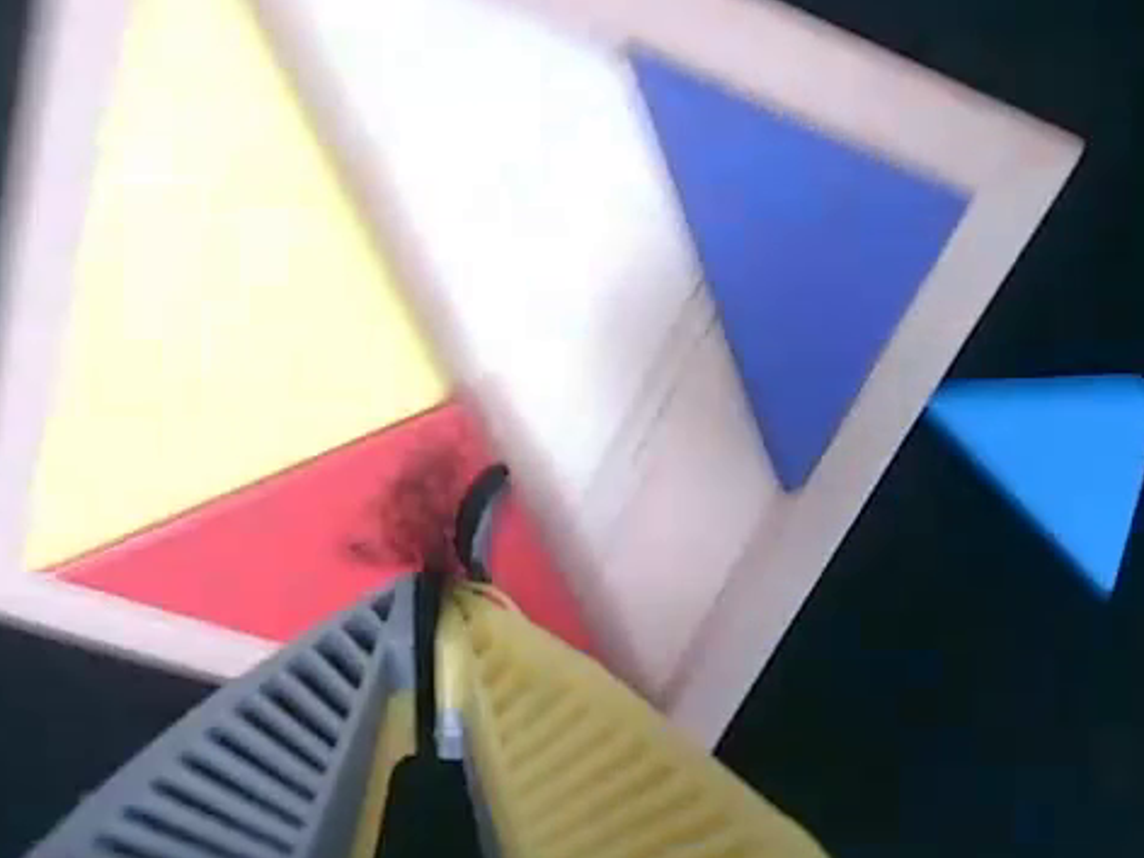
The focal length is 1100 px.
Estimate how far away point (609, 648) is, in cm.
18.2
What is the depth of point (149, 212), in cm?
14.8
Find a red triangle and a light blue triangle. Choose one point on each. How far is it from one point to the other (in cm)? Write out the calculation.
Red triangle: at (321, 541), depth ~ 17.2 cm
Light blue triangle: at (1057, 459), depth ~ 16.5 cm
Offset in the image plane ~ 11.2 cm
Depth offset = 17.2 - 16.5 = 0.7 cm
Distance = sqrt(offset in the image plane**2 + depth offset**2) = sqrt(11.2**2 + 0.7**2) = 11.2 cm
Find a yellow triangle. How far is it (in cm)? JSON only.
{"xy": [224, 311], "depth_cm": 15.5}
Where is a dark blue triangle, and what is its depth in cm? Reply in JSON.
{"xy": [791, 238], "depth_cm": 15.0}
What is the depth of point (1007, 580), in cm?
17.9
